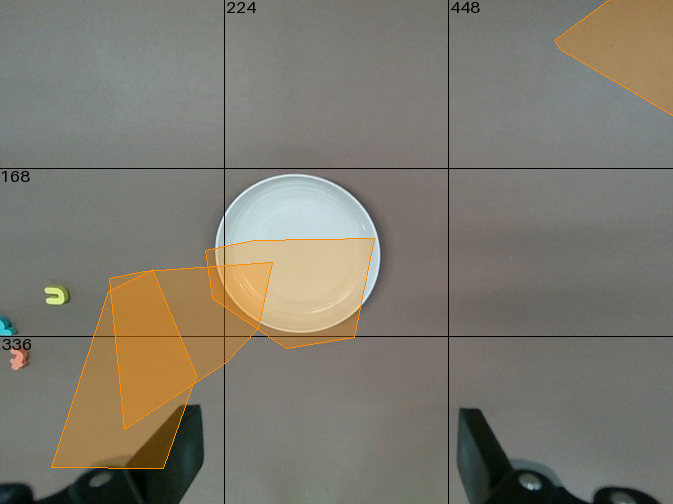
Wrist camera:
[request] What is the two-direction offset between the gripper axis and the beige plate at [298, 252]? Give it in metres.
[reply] 0.066 meters left and 0.024 meters up.
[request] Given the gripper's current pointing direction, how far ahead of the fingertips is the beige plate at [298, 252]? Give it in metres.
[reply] 0.389 meters.
